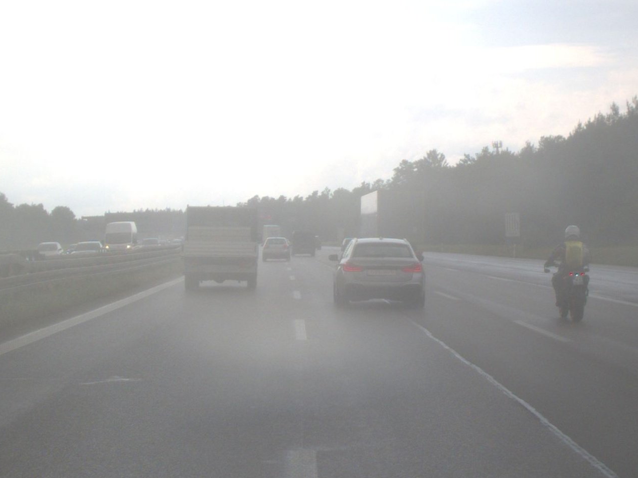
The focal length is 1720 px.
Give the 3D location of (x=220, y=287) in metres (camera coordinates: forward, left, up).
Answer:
(45.42, 2.60, -1.28)

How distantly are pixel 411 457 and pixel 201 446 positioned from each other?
1595 millimetres

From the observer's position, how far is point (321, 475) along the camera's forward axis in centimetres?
1117

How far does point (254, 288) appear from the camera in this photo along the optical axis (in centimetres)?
4552

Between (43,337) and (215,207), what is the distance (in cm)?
2264

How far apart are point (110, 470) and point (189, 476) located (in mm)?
581

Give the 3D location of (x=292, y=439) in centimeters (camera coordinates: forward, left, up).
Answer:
(1327, 21, -153)

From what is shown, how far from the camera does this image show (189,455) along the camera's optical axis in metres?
12.0

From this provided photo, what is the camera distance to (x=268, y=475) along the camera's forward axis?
11234 mm

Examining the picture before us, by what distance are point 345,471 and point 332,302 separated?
22.4 metres

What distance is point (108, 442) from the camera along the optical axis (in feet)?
42.5

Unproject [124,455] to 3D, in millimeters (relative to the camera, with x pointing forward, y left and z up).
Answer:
(12286, 1390, -1536)

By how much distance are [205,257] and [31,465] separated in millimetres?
33721

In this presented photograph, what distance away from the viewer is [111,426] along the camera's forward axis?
14182 millimetres

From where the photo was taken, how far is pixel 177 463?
11.8m

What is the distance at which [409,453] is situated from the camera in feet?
40.2

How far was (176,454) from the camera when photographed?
12.1 metres
